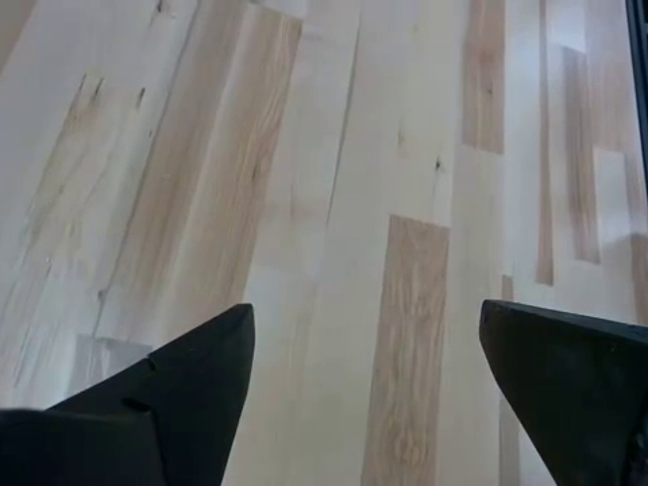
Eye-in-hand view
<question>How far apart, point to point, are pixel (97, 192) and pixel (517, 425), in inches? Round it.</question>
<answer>12 in</answer>
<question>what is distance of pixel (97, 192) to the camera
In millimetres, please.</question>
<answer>267 mm</answer>
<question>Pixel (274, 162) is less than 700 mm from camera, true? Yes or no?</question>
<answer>Yes</answer>
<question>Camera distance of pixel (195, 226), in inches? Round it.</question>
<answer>11 in</answer>
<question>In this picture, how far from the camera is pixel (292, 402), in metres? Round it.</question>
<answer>0.26 m</answer>
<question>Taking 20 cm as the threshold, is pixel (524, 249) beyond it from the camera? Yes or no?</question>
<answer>Yes</answer>
